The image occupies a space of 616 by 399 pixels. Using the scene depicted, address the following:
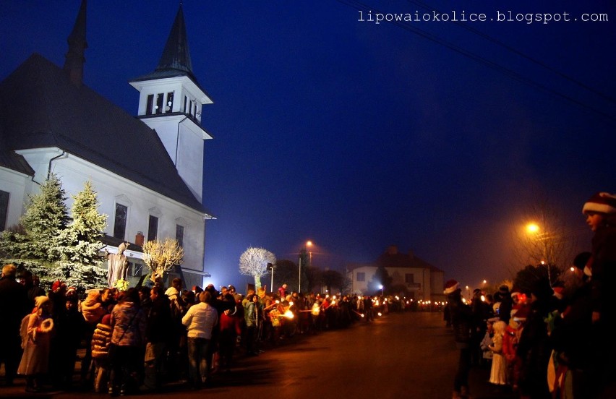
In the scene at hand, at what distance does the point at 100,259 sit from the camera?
24312 millimetres

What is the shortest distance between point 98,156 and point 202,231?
17.2 meters

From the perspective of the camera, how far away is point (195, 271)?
50.7 metres

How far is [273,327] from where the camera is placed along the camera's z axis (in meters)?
20.0

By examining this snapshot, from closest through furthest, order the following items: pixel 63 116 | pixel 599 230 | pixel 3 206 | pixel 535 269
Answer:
pixel 599 230 < pixel 535 269 < pixel 3 206 < pixel 63 116

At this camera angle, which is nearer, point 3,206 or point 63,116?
point 3,206

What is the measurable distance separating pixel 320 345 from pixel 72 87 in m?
34.2

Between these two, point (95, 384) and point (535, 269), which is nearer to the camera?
point (95, 384)

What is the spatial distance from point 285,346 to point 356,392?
10.0 m

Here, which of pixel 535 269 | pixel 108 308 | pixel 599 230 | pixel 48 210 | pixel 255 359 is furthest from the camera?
pixel 48 210

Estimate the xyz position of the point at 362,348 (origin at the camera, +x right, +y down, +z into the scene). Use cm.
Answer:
(191, 522, 1758)

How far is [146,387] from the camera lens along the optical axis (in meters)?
10.0

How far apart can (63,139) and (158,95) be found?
22.8m

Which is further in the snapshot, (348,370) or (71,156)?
(71,156)

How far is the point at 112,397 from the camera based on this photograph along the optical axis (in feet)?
30.1

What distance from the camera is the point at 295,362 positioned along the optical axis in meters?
14.1

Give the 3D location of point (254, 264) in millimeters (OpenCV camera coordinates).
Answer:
(-5804, 7051, 54188)

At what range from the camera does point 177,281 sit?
12117mm

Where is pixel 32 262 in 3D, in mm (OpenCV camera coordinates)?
(-12170, 2791, 22188)

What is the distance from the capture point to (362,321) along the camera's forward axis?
128ft

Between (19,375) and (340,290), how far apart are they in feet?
216

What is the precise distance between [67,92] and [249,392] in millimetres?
38457

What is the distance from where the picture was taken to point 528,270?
19.3 m
